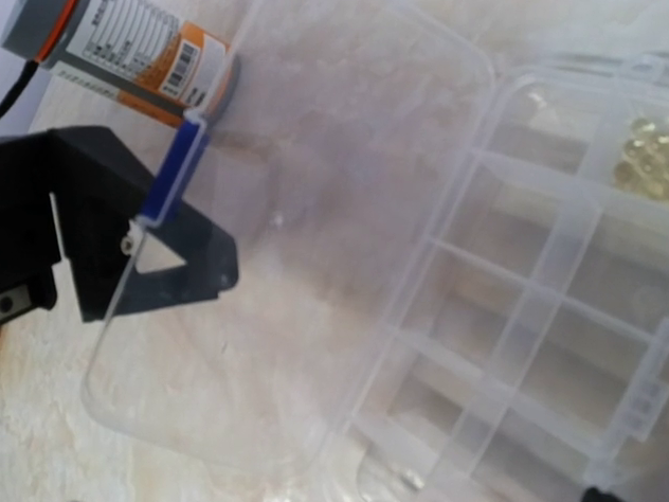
nearest to cam (the point at x=368, y=173|the point at x=575, y=330) = point at x=575, y=330
